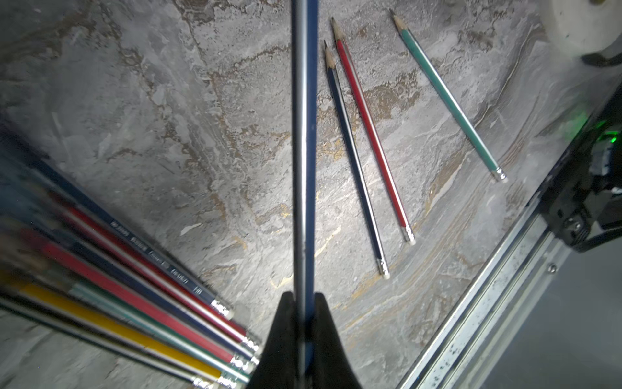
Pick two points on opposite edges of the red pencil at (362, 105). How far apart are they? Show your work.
Physical size ≈ 18.3 cm
Edges: (332, 18), (410, 244)
Size in pixels = √((410 − 332)² + (244 − 18)²) = 239 px
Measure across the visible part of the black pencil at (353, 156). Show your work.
Physical size ≈ 18.5 cm
Edges: (324, 43), (385, 278)
Size in pixels = √((385 − 324)² + (278 − 43)²) = 243 px
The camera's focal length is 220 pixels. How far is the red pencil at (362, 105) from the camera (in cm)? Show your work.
Distance = focal length × physical size ÷ size in pixels = 220 × 18.3 ÷ 239 = 16.8 cm
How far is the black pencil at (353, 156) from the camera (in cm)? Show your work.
Distance = focal length × physical size ÷ size in pixels = 220 × 18.5 ÷ 243 = 16.7 cm
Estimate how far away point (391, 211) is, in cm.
19.1
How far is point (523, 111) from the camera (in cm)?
21.6
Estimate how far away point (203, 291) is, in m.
0.156
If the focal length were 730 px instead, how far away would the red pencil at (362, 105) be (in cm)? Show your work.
Distance = focal length × physical size ÷ size in pixels = 730 × 18.3 ÷ 239 = 55.9 cm
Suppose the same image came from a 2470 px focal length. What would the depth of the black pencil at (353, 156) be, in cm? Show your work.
Distance = focal length × physical size ÷ size in pixels = 2470 × 18.5 ÷ 243 = 188.0 cm
